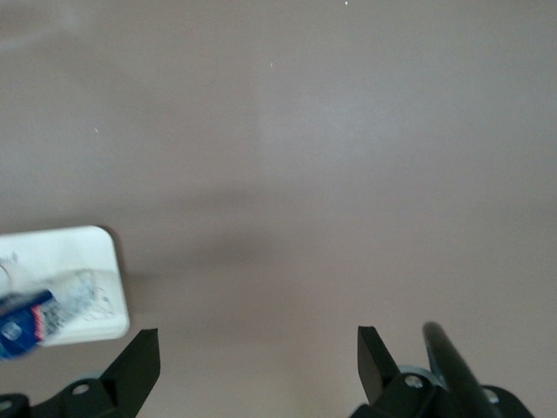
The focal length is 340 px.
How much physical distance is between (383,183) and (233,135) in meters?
0.276

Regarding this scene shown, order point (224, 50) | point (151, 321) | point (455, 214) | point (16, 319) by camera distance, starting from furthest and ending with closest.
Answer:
point (151, 321), point (455, 214), point (224, 50), point (16, 319)

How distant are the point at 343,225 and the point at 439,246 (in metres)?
0.182

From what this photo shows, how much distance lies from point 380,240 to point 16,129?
2.227 feet

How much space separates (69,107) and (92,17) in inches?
6.05

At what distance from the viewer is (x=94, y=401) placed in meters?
0.097

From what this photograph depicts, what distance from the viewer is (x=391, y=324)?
0.644 m

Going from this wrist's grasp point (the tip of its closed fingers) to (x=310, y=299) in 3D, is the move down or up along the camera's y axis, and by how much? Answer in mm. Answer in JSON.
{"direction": "down", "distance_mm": 108}

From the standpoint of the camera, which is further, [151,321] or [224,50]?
[151,321]

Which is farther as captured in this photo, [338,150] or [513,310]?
[513,310]

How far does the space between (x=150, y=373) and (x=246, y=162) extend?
0.478m

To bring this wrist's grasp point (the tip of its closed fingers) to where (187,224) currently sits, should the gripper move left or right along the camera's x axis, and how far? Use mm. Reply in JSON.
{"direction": "left", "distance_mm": 159}

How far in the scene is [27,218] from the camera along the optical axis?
2.014 feet

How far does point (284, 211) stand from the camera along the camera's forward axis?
60.8cm

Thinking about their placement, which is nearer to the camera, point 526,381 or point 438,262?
point 438,262

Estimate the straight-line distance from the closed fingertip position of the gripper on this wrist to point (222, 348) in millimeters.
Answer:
547

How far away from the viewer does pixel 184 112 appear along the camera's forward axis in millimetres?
579

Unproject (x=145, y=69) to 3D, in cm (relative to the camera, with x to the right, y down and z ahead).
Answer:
(-22.9, -23.9, 56.7)

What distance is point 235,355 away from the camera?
0.660 metres

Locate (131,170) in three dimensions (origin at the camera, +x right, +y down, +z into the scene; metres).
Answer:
(-0.265, -0.072, 0.598)

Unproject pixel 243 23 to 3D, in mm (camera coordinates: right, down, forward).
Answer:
(-62, -308, 553)

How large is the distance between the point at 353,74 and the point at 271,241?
32.2 centimetres

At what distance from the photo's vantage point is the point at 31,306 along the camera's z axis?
1.573 feet

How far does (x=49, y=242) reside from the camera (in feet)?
2.014

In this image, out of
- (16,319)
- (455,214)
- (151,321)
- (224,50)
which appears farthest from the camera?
(151,321)

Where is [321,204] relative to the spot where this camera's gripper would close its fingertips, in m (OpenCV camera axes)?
(0.084, -0.071, 0.441)

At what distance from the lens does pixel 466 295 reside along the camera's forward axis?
2.076ft
